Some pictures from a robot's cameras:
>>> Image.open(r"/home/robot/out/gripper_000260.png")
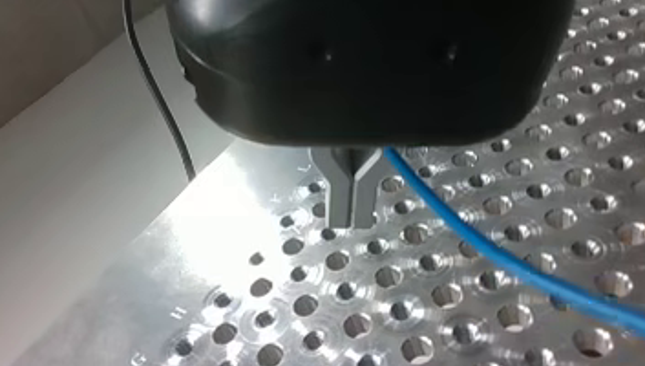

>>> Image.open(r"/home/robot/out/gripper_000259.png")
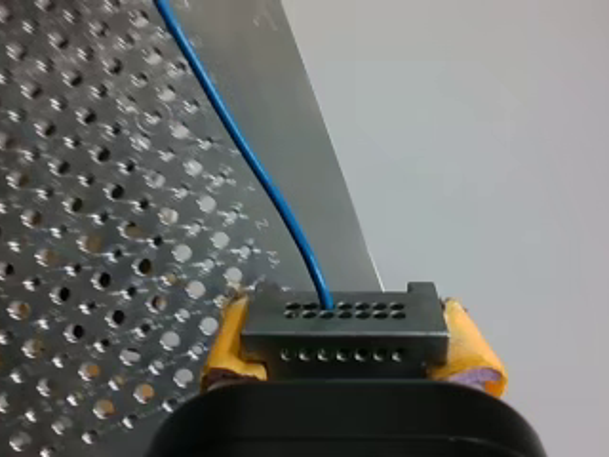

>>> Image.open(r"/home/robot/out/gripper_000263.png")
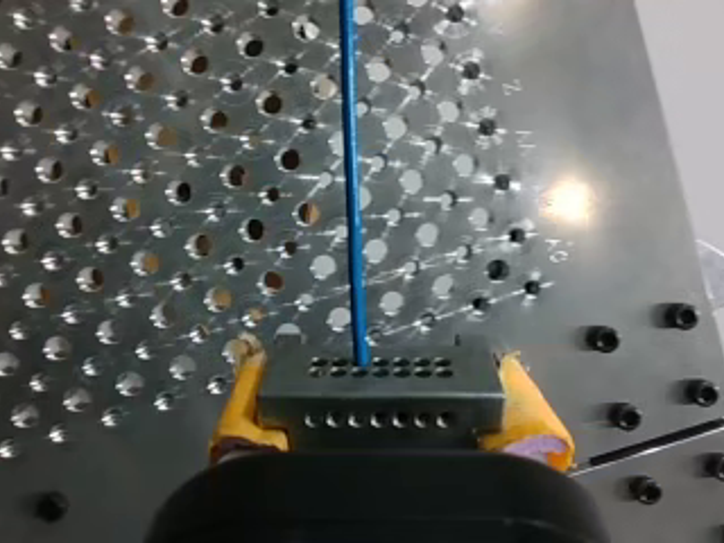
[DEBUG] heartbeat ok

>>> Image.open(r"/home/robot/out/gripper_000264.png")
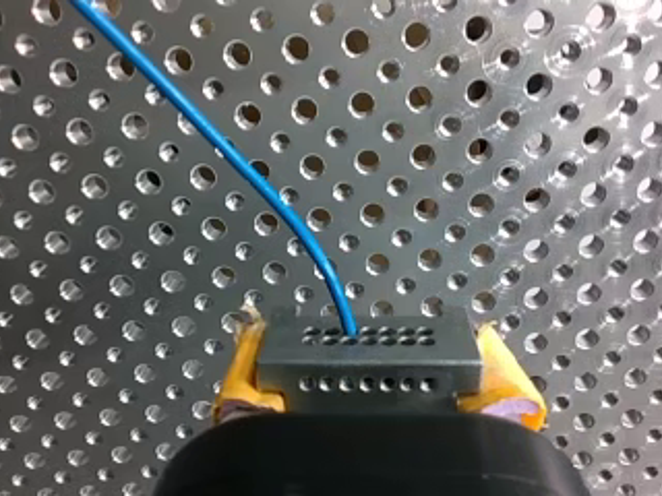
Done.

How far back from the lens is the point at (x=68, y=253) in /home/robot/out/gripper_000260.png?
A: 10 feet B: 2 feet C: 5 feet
C
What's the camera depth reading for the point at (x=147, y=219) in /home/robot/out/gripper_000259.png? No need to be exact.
1 foot
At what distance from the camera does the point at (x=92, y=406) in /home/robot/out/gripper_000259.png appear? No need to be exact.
1 foot
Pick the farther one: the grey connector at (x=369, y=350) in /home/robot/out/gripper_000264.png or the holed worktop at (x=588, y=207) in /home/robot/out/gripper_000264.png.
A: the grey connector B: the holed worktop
B
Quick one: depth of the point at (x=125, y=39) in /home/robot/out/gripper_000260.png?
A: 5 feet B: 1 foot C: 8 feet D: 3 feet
C
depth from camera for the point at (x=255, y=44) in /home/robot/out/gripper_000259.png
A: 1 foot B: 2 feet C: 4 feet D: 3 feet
A
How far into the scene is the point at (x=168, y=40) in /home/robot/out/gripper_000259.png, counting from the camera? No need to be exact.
1 foot
